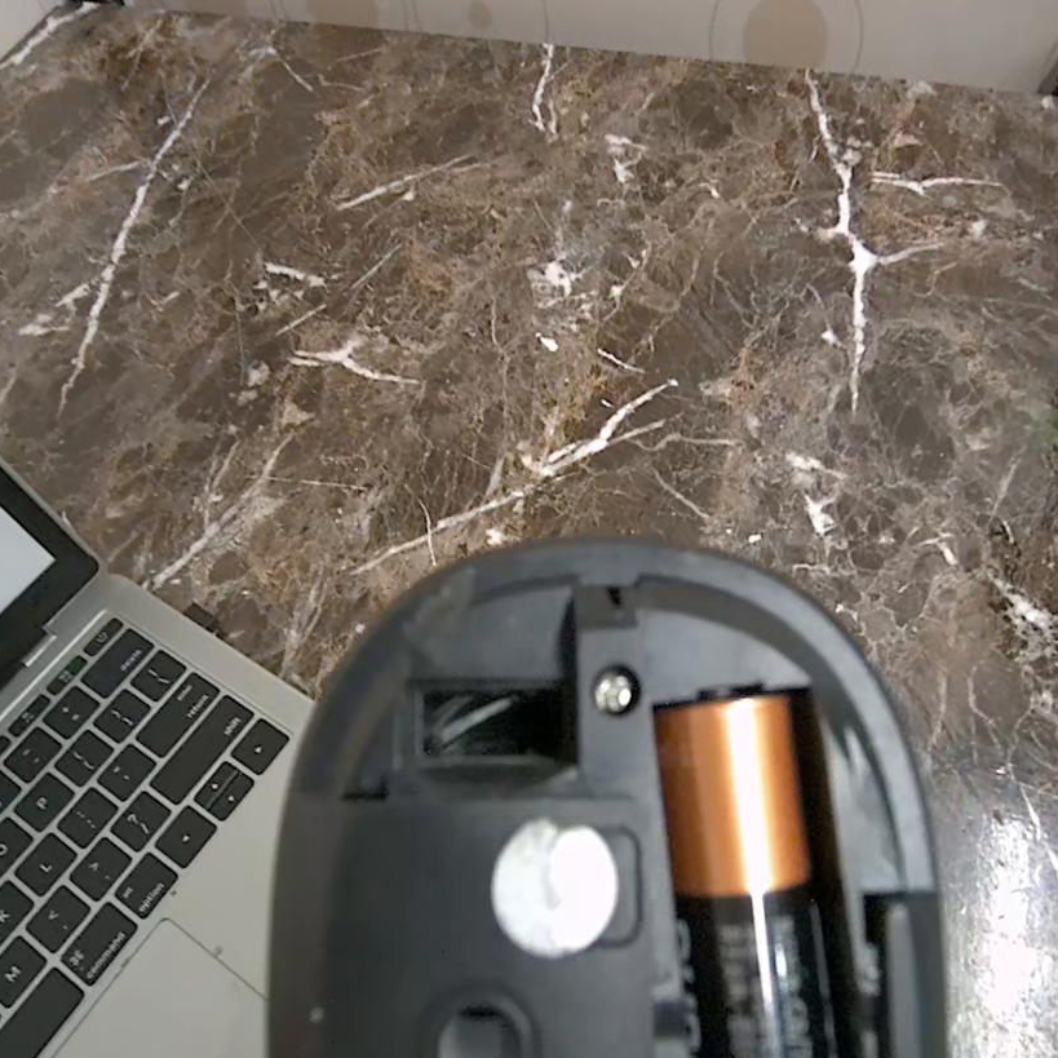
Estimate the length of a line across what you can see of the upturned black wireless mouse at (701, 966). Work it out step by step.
True size ≈ 5.7 cm
Edges: (268, 966), (944, 966)
Size in the image = 944 - 268 = 676 px
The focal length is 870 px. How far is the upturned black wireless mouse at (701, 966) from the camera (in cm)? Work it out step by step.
Depth = focal length × true size / size in the image = 870 × 5.7 / 676 = 7.3 cm
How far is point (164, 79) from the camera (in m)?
0.578
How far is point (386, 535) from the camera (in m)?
0.383
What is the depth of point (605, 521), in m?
0.381
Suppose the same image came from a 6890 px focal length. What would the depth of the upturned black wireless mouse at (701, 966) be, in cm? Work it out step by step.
Depth = focal length × true size / size in the image = 6890 × 5.7 / 676 = 58.1 cm
